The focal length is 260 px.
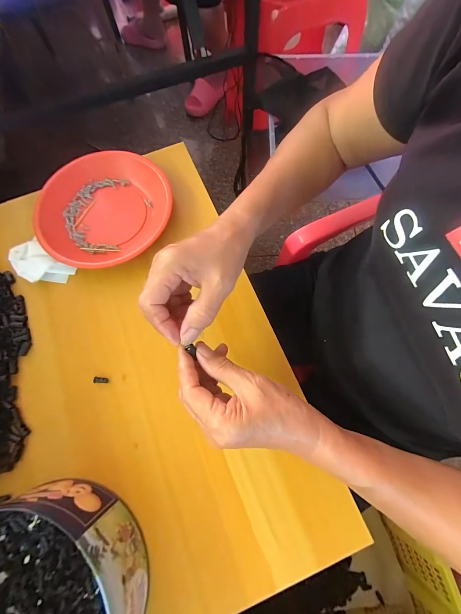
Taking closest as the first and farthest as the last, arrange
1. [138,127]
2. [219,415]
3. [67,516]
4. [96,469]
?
1. [219,415]
2. [67,516]
3. [96,469]
4. [138,127]

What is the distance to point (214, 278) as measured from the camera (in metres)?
0.22

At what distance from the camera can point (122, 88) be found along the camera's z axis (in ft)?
1.97

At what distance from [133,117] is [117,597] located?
1.39m

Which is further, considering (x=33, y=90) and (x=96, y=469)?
(x=33, y=90)

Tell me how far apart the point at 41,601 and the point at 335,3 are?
4.097ft

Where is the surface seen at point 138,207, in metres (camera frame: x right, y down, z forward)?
(-0.144, -0.155, 0.402)

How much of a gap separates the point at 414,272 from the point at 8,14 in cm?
169.5

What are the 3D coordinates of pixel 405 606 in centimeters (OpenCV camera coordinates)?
(43.6, 74.5, 64.3)

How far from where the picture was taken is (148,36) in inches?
50.55

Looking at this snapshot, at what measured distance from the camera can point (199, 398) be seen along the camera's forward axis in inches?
8.38

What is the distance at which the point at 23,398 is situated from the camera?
0.32 m

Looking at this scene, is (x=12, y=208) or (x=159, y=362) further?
(x=12, y=208)

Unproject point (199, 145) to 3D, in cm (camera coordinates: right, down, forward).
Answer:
(-13.7, -72.5, 116.1)

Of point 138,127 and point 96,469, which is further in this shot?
point 138,127

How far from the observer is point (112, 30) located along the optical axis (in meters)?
1.28

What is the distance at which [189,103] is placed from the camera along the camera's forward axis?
3.697 ft

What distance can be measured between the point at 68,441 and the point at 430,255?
0.40 meters

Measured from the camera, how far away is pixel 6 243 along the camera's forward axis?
411mm

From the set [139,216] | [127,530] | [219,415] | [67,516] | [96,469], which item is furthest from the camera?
[139,216]

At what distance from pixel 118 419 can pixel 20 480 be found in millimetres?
123

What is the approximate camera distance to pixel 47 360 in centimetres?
32.8

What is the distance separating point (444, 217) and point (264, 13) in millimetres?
906
